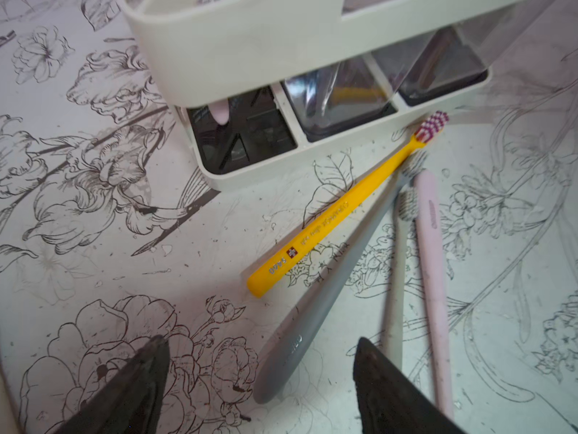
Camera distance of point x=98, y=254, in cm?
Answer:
Depth: 15.2 cm.
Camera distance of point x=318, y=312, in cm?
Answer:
Depth: 15.2 cm.
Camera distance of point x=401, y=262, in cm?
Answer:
Depth: 17.1 cm.
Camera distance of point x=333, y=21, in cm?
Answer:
Depth: 8.9 cm.
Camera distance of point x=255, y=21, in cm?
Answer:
Depth: 7.8 cm.
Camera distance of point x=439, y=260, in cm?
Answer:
Depth: 16.5 cm.
